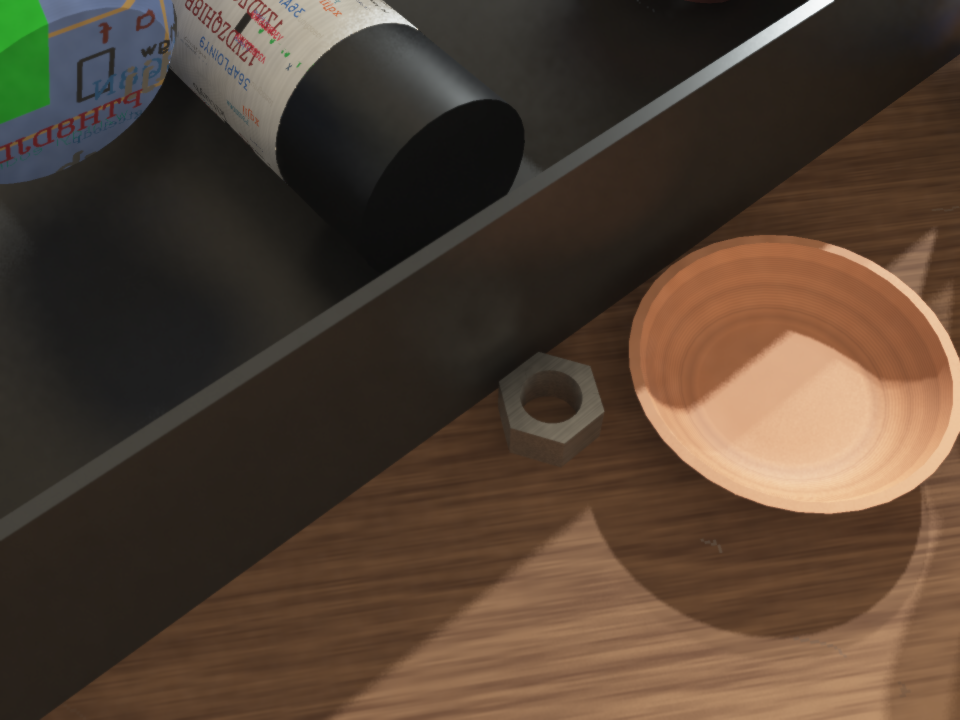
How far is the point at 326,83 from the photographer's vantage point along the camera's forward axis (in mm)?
296

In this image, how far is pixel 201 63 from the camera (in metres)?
0.324

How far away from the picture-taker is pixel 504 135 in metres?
0.311

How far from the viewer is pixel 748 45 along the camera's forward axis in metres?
0.283

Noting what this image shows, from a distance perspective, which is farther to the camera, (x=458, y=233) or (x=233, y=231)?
(x=233, y=231)

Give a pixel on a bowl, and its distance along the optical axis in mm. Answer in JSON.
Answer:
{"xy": [796, 374], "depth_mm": 311}

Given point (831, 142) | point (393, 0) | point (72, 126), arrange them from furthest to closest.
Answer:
point (393, 0) → point (831, 142) → point (72, 126)

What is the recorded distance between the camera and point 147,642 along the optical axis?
27.1 cm

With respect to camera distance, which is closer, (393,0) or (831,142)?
(831,142)

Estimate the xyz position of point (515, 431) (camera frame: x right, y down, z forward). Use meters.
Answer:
(0.009, 0.019, 0.291)

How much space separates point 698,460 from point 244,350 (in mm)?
132

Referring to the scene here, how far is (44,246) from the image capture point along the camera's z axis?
1.104ft

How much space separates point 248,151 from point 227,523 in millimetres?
148

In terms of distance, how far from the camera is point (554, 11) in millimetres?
399

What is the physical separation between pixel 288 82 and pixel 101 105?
50 millimetres

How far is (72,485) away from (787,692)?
0.172 meters

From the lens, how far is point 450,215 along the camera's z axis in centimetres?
32.0

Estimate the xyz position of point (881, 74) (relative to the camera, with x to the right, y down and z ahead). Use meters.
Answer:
(0.129, -0.092, 0.353)
